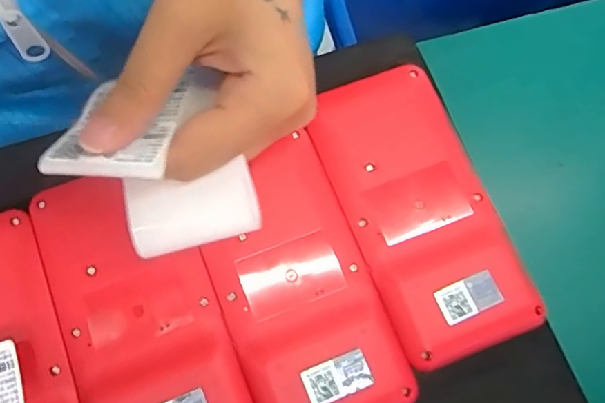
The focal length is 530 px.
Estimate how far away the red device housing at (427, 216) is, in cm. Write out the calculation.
Opposite edges: (363, 79), (483, 348)
Real span ~ 12.5 cm
Apparent span = sqrt((483 - 363)**2 + (348 - 79)**2) = 295 px
Depth = focal length * real span / apparent span = 530 * 12.5 / 295 = 22.5 cm
